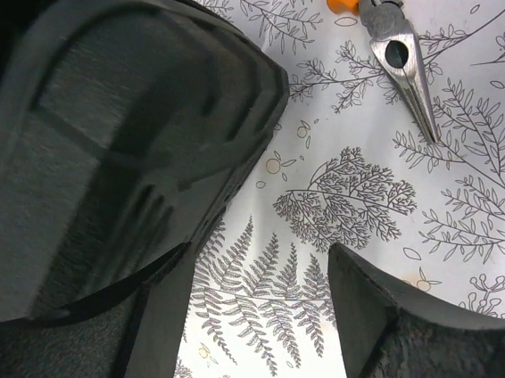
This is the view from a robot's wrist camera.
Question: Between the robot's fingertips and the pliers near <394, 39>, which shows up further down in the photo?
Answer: The robot's fingertips

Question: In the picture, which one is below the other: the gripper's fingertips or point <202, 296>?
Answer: Point <202, 296>

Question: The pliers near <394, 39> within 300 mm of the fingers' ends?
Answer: Yep

